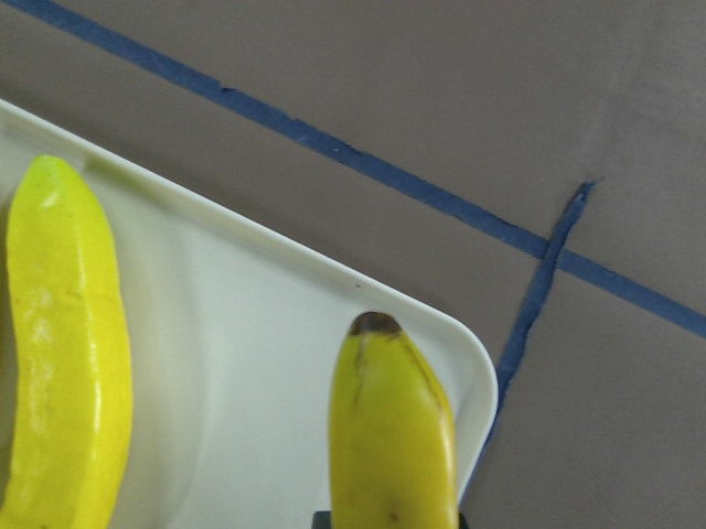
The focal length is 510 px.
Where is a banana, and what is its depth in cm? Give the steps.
Pixel: (391, 418)
Opposite edges: (329, 420), (452, 420)
Span in the image = 452 - 329 = 123 px
Actual span: about 3.0 cm
Distance = focal length * actual span / span in the image = 510 * 3.0 / 123 = 12.4 cm
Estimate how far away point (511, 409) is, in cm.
22.9
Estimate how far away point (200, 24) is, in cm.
22.9
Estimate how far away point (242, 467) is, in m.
0.215
